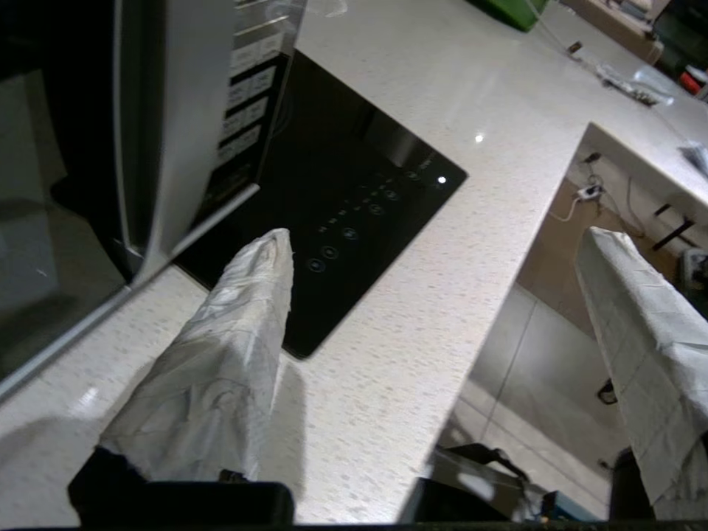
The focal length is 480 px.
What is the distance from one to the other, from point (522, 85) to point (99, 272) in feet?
2.25

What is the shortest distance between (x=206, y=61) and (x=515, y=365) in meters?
1.45

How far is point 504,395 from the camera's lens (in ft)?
4.53

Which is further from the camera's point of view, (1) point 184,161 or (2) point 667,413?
(1) point 184,161

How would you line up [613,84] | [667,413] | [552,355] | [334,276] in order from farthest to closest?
1. [552,355]
2. [613,84]
3. [334,276]
4. [667,413]

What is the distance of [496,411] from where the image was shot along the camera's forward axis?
134.1 centimetres

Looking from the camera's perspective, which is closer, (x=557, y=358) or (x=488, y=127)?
(x=488, y=127)

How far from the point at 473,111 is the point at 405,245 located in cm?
30.3

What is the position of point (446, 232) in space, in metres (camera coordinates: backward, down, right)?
(-0.445, -0.031, 0.086)

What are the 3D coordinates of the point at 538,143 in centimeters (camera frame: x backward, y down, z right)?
(-64.1, -16.7, 25.2)

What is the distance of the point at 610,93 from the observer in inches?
34.70

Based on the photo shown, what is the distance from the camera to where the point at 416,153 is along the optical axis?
0.50m

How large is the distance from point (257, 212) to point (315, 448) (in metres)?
0.18

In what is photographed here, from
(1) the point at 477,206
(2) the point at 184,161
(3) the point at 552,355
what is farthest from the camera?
(3) the point at 552,355

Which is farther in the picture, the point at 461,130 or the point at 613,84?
the point at 613,84

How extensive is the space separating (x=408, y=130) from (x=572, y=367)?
4.351 ft

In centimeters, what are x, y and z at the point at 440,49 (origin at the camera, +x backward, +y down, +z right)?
(-70.9, -32.1, 12.9)

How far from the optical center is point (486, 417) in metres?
1.31

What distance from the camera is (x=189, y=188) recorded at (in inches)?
9.21

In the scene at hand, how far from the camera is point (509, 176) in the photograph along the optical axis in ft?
1.82

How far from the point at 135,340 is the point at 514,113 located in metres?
0.58

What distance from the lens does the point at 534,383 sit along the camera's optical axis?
1455mm

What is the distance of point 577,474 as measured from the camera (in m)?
1.31
